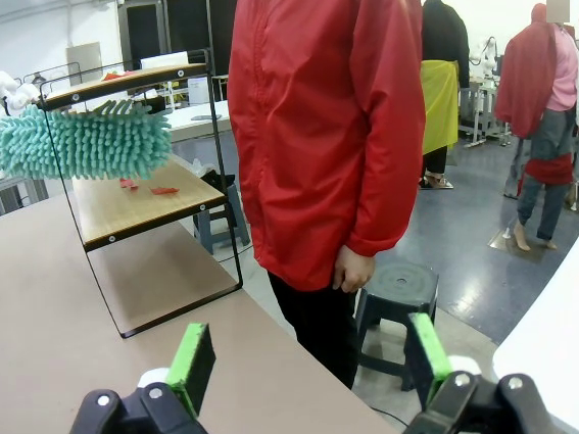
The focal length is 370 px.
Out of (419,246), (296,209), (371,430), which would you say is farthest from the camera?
(419,246)

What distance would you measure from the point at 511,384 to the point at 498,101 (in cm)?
221.8

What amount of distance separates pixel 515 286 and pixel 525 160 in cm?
110.8

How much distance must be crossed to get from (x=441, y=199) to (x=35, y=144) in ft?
9.12

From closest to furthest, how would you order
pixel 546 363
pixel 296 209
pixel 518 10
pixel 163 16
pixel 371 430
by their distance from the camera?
pixel 371 430
pixel 546 363
pixel 296 209
pixel 518 10
pixel 163 16

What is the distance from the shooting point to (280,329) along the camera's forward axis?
0.49 m

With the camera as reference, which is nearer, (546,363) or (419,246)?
(546,363)

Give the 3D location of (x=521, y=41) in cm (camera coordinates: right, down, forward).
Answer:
(128.4, -98.5, 159.2)

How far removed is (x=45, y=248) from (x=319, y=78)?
2.335 feet

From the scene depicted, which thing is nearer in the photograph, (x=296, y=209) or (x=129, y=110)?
(x=129, y=110)

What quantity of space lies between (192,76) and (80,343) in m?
0.41

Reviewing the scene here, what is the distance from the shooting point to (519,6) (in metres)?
4.21

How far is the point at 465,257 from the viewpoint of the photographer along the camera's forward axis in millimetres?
2006

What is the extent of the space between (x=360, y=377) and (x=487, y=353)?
22.50 inches

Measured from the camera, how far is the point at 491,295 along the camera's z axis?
1679 millimetres

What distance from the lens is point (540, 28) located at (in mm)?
1505

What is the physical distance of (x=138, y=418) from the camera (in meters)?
0.09

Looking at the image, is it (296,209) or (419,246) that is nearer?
(296,209)

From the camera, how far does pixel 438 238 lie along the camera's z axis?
7.324 feet

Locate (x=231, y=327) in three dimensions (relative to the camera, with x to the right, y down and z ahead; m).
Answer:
(-0.083, 0.156, 0.501)

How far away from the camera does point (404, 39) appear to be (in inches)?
18.58

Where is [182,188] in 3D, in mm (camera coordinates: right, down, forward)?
(-162, -43, 540)

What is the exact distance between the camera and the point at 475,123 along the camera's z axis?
154.64 inches
